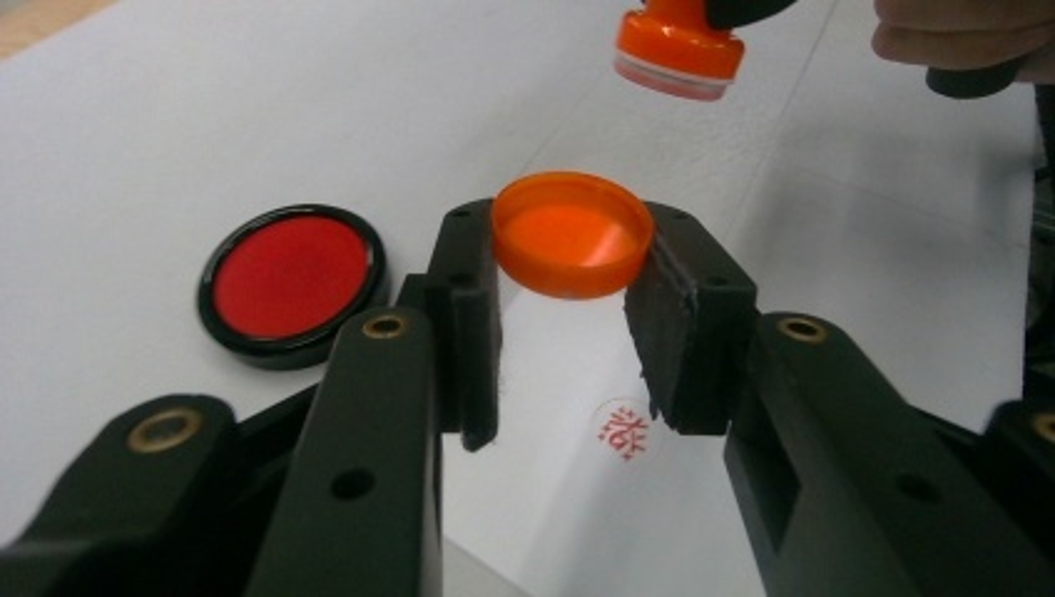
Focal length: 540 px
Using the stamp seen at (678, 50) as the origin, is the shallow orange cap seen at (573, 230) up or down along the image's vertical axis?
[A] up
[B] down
B
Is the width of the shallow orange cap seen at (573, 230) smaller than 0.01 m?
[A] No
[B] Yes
A
